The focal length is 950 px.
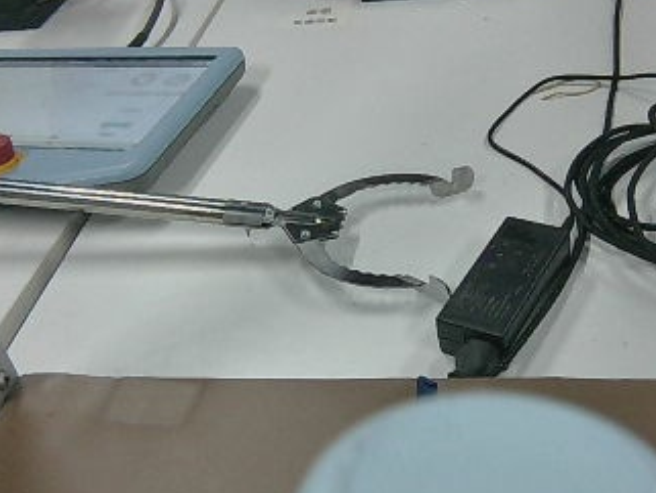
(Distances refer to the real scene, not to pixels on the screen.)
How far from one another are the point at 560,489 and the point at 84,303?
0.585 metres

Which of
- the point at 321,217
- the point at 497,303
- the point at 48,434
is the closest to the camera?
the point at 48,434

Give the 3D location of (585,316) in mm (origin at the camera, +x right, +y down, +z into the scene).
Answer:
(159, 43, 577)

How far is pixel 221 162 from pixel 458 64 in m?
0.233

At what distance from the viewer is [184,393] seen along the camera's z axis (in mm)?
477

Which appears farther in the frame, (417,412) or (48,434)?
(48,434)

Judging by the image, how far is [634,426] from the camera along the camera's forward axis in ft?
1.343

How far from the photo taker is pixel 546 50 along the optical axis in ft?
2.766

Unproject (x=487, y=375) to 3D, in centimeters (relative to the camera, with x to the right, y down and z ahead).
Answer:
(9.0, 7.3, 53.2)

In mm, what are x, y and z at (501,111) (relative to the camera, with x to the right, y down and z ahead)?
(143, -111, 775)

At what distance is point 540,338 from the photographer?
1.859ft

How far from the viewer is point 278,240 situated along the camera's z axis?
0.693 metres

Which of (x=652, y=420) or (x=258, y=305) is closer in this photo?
(x=652, y=420)

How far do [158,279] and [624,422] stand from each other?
1.218 ft

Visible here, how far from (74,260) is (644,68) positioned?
1.607 ft

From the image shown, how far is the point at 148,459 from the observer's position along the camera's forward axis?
44.9cm

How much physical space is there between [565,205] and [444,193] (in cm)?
9.0

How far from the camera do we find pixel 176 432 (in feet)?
1.503

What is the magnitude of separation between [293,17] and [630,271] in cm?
51.4

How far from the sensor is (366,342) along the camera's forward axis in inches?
23.35

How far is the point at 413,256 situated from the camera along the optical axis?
651mm

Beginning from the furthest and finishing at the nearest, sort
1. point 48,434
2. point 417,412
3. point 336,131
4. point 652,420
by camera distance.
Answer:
point 336,131 > point 48,434 > point 652,420 > point 417,412

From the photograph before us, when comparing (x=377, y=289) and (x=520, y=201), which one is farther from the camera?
(x=520, y=201)
